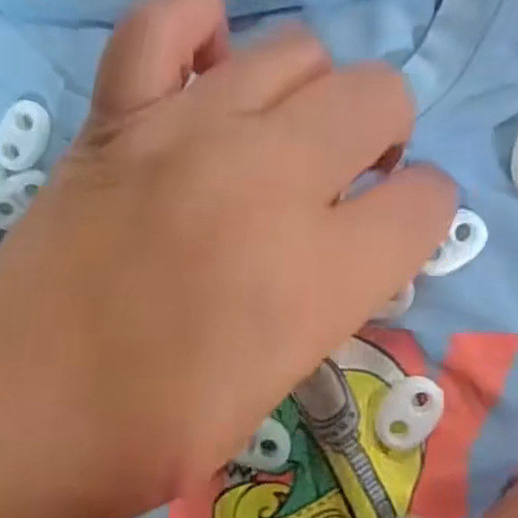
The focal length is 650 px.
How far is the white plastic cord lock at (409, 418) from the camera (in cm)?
18.8
